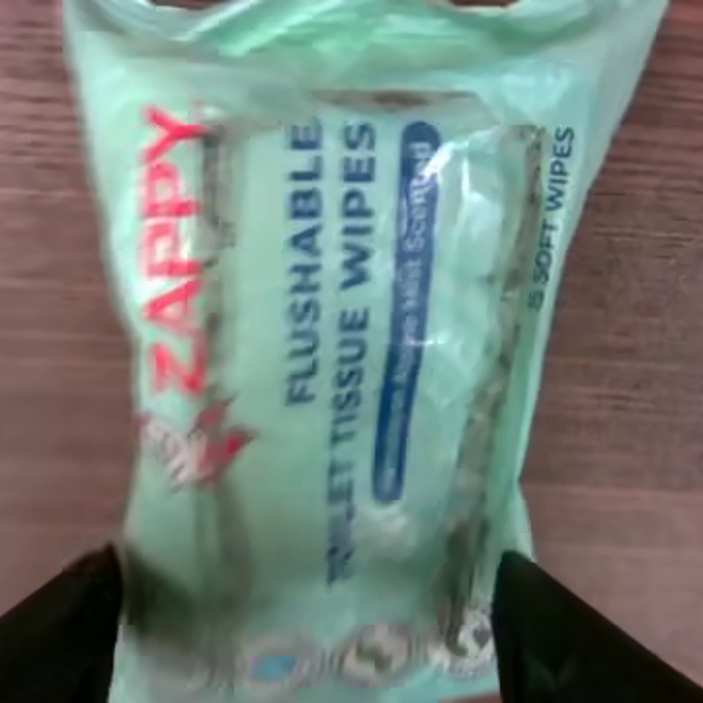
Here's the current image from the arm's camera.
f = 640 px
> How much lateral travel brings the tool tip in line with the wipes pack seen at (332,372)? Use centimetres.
0.4 cm right
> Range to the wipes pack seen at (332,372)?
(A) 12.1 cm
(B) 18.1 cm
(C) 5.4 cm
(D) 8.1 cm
D
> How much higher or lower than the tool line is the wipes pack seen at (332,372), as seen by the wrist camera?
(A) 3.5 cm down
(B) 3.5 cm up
B
